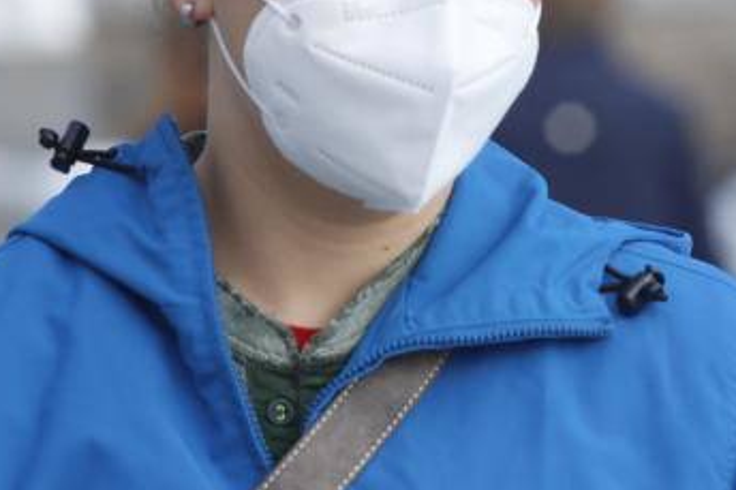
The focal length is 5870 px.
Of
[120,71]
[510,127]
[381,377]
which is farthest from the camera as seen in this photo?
[120,71]

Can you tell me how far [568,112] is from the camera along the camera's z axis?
41.2 feet

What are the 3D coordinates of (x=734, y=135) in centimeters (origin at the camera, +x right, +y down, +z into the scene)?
(479, -142, 7656)

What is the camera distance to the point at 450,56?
214 inches

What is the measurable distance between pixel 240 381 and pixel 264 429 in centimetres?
6

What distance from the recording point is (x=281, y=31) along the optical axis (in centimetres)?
556

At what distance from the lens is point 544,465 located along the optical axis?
5.30m

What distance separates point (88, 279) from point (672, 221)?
7.64 metres

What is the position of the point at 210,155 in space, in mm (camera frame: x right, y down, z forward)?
(-156, -89, 5824)

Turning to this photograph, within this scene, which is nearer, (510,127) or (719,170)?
(510,127)

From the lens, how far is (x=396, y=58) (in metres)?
5.48

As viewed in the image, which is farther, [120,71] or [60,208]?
[120,71]

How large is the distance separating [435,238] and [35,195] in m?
9.12

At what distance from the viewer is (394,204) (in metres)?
5.57

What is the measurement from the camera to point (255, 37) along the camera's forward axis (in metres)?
5.63

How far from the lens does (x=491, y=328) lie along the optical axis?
5369 millimetres

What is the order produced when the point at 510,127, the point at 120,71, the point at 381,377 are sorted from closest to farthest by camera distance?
the point at 381,377 < the point at 510,127 < the point at 120,71

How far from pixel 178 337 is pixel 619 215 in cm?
727

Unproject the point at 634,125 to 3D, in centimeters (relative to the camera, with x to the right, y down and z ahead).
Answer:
(58, -26, 1284)

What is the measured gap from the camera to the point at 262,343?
5533 millimetres

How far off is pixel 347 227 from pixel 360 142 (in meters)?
0.16

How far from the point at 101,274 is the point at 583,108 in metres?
7.15

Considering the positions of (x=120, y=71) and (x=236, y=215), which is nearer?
(x=236, y=215)
